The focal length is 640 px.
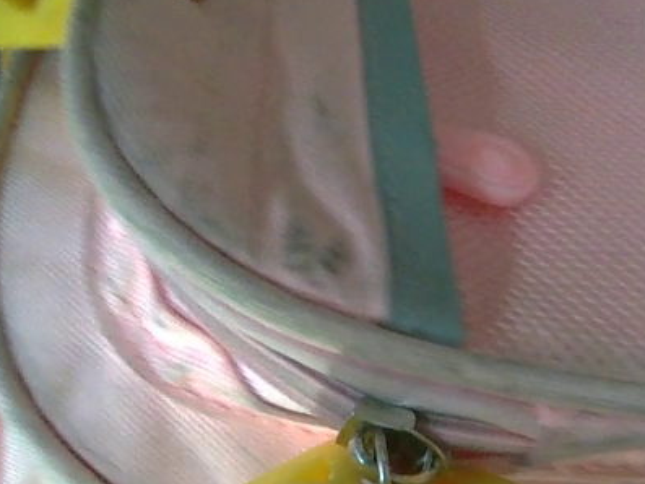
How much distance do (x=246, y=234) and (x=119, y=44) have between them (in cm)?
4.0

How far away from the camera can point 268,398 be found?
3.92 inches

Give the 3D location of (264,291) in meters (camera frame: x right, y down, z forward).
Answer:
(-0.007, 0.006, 0.079)

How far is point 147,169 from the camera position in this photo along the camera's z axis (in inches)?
3.39

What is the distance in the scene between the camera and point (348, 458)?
8.4 cm

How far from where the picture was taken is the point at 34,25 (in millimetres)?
113

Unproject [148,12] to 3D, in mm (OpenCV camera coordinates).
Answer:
(-29, -38, 108)

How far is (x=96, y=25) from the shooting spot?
0.327ft

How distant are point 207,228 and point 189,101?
28 mm

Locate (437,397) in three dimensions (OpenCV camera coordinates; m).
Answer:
(0.016, 0.021, 0.085)

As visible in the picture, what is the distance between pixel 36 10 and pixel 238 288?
6.9cm

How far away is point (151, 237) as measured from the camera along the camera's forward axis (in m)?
0.080

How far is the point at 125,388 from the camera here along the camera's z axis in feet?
0.380

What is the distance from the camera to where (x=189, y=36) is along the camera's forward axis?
0.365ft

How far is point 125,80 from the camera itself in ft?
0.315
